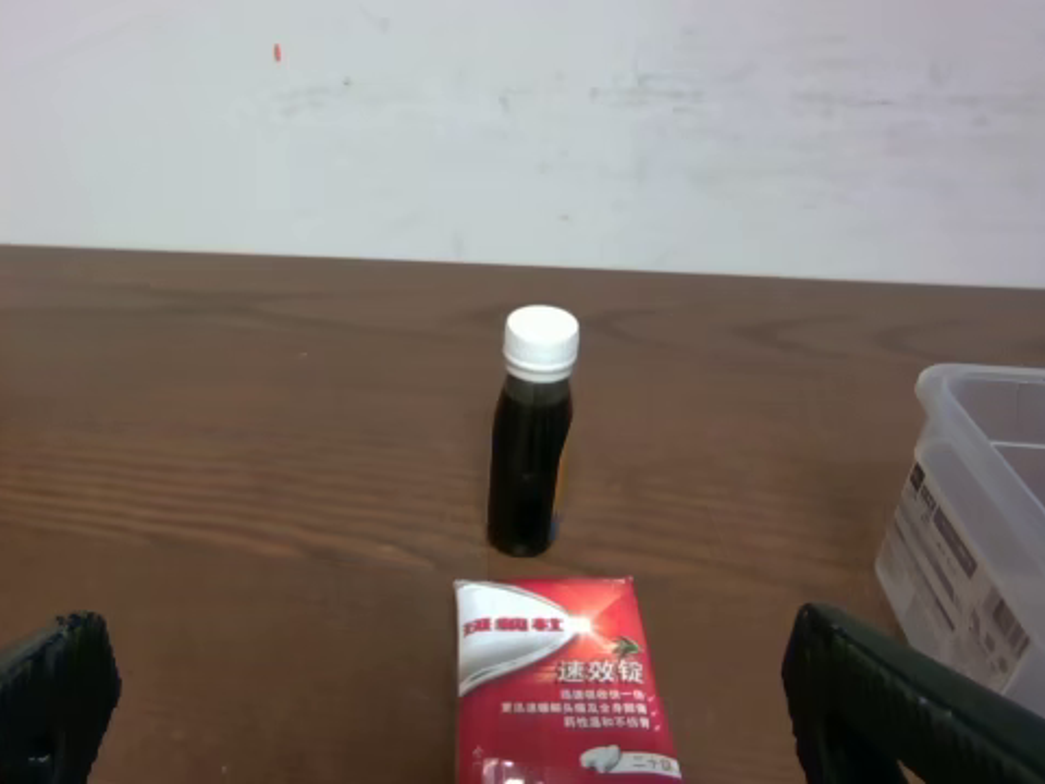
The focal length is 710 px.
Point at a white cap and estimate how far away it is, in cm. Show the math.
Position in the image: (543, 327)
Edges: (541, 305), (541, 382)
Apparent size = 382 - 305 = 77 px
True size ≈ 3.2 cm
Distance from the camera = focal length × true size / apparent size = 710 × 3.2 / 77 = 29.5 cm
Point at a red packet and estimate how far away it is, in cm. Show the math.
Position in the image: (562, 715)
Edges: (460, 683), (654, 679)
Apparent size = √((654 - 460)² + (683 - 679)²) = 194 px
True size ≈ 6.4 cm
Distance from the camera = focal length × true size / apparent size = 710 × 6.4 / 194 = 23.4 cm
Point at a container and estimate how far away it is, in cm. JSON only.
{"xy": [1002, 556], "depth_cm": 22.8}
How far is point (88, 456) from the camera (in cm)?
39.8
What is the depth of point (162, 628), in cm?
29.9
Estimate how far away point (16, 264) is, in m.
0.63
